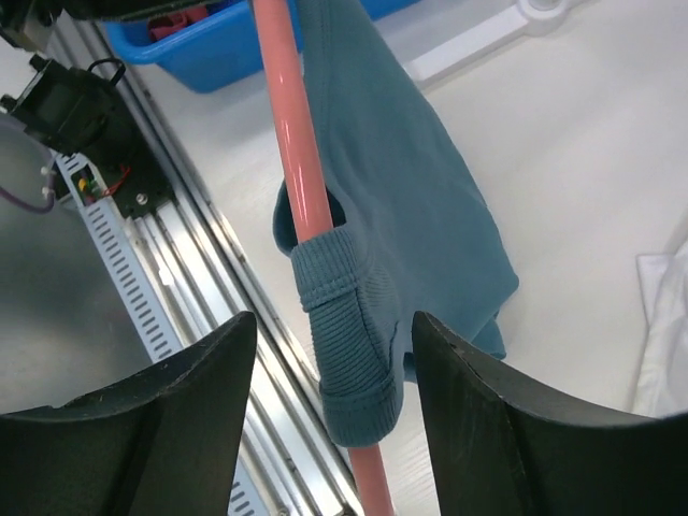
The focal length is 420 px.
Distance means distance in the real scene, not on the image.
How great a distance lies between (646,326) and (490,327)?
0.163m

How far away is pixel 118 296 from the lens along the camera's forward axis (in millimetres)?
506

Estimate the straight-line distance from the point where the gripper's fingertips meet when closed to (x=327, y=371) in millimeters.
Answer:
21

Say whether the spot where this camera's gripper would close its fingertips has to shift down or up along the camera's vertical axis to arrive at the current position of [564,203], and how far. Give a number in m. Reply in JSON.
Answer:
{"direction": "up", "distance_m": 0.084}

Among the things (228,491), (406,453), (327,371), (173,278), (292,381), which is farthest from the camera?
(173,278)

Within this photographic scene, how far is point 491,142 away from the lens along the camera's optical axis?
1.581 ft

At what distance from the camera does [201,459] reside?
0.294 feet

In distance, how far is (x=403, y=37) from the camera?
20.47 inches

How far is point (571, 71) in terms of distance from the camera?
484 millimetres

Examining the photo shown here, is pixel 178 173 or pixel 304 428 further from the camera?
pixel 178 173

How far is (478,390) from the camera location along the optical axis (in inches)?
3.20

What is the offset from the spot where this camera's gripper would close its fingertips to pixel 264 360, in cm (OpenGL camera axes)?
(-8.5, -9.1, -32.4)

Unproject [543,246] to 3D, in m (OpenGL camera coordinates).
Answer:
(0.216, 0.016, -0.454)

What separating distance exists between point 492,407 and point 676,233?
0.491 metres

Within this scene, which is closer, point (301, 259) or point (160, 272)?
point (301, 259)

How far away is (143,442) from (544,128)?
52.0 centimetres

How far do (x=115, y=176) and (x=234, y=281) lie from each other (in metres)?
0.207

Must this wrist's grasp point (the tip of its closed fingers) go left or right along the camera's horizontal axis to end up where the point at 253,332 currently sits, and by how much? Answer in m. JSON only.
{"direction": "left", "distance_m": 0.026}

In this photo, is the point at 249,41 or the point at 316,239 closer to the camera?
the point at 316,239

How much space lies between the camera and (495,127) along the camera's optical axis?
1.590ft

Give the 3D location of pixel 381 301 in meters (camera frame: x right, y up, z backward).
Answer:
(0.013, -0.014, -0.146)

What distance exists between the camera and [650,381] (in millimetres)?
404

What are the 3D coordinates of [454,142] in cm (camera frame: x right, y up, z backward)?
(12.8, 13.8, -48.8)

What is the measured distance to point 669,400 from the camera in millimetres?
384

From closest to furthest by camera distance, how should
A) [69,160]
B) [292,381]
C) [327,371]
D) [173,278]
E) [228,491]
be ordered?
[228,491] → [327,371] → [292,381] → [173,278] → [69,160]

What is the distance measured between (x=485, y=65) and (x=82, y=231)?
0.540 m

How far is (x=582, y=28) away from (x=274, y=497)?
2.090 feet
